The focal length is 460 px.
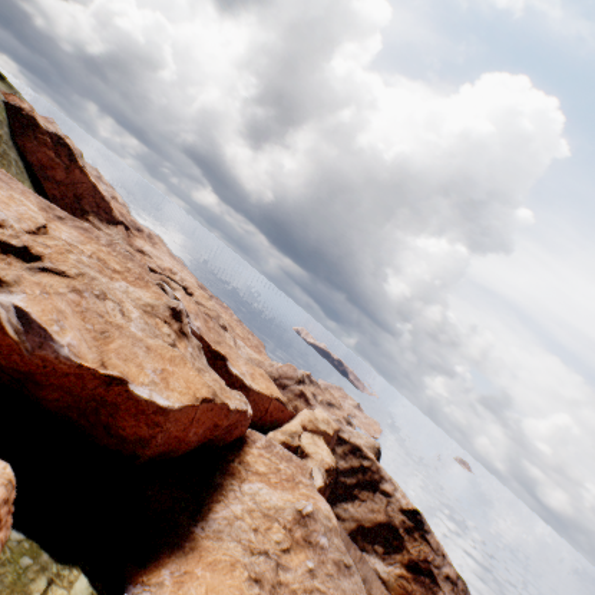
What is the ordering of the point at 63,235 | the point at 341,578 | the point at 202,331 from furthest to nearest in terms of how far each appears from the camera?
1. the point at 202,331
2. the point at 63,235
3. the point at 341,578

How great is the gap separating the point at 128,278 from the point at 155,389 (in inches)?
991

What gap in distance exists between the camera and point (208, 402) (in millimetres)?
40486

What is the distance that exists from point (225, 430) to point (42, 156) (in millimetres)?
47962

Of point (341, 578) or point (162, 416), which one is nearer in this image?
point (162, 416)

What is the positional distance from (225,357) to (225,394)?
15122mm

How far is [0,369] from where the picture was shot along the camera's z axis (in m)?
29.5

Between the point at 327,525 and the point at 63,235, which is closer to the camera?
the point at 327,525

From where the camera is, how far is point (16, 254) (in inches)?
1425

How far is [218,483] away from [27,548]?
2292cm

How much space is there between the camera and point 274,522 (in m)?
45.9

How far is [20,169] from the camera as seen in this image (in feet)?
190

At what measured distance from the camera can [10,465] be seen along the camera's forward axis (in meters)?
26.6

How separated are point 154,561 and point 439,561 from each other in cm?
5128

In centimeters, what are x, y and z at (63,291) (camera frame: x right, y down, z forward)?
(-1912, -52, 3542)

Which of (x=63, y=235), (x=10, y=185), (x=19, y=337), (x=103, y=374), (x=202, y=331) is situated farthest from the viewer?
(x=202, y=331)

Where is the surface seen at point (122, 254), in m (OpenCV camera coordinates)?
(-24.50, -6.08, 60.90)

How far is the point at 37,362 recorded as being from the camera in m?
28.9

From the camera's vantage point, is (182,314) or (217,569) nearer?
(217,569)

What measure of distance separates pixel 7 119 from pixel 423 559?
8617cm

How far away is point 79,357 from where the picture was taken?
1224 inches

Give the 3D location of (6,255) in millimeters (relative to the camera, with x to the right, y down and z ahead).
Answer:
(-24207, -3457, 35258)

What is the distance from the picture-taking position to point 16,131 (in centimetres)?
6078
